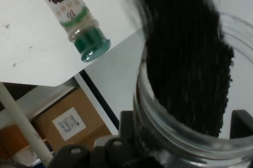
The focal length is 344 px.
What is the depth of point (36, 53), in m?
0.56
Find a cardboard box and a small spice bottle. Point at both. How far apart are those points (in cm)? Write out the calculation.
Cardboard box: at (72, 122), depth ≈ 134.2 cm
Small spice bottle: at (71, 11), depth ≈ 36.5 cm
Difference across the image ≈ 28.2 cm
Depth difference = 134.2 - 36.5 = 97.7 cm
Distance = √(difference across the image² + depth difference²) = √(28.2² + 97.7²) = 101.7 cm
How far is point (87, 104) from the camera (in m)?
1.33
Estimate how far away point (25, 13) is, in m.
0.42
